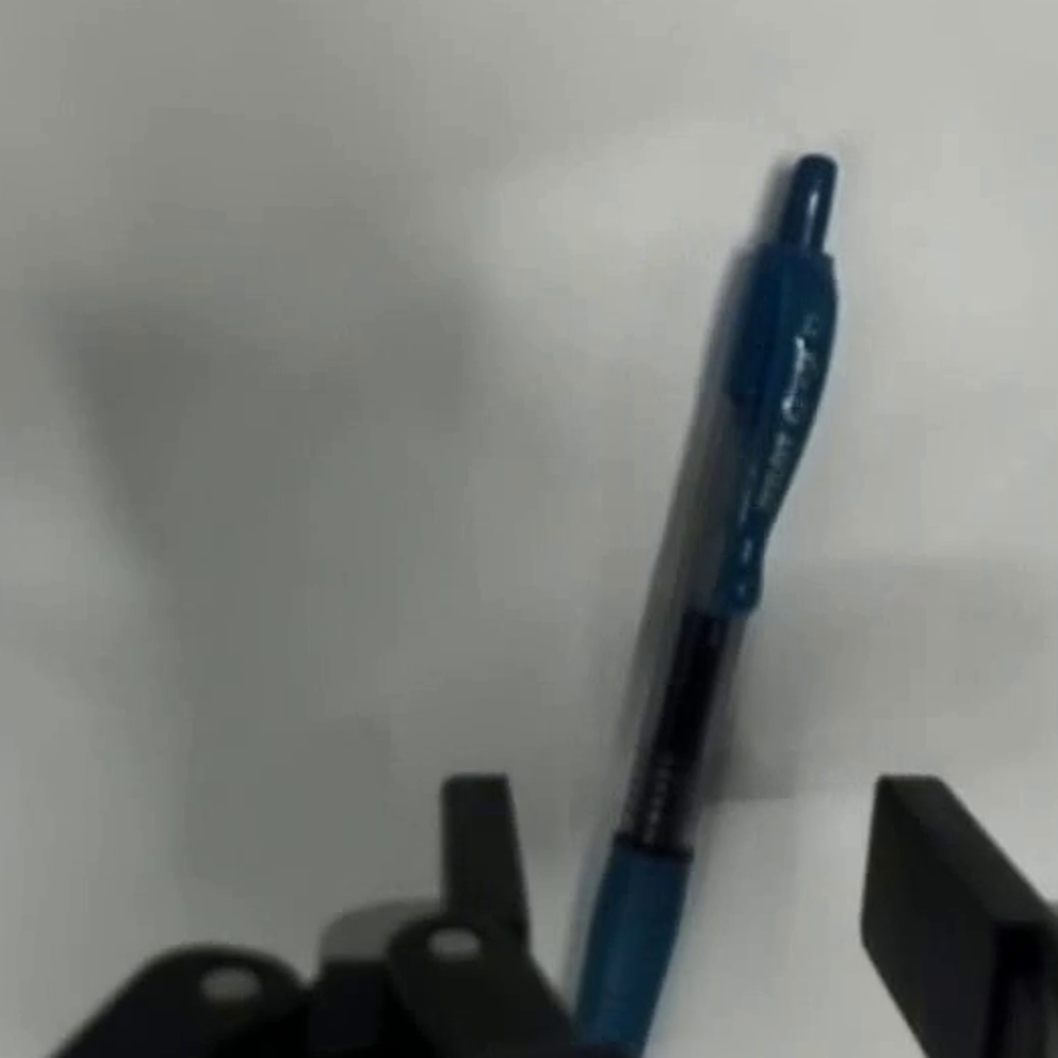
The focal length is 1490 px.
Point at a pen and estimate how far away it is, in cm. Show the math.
Position in the image: (716, 643)
Edge pixels: (652, 587), (750, 612)
Size in the image = √((750 − 652)² + (612 − 587)²) = 101 px
Physical size ≈ 1.3 cm
Distance from the camera = focal length × physical size ÷ size in the image = 1490 × 1.3 ÷ 101 = 19.2 cm
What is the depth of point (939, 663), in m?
0.193
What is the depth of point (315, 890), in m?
0.201
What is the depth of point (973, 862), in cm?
14.3
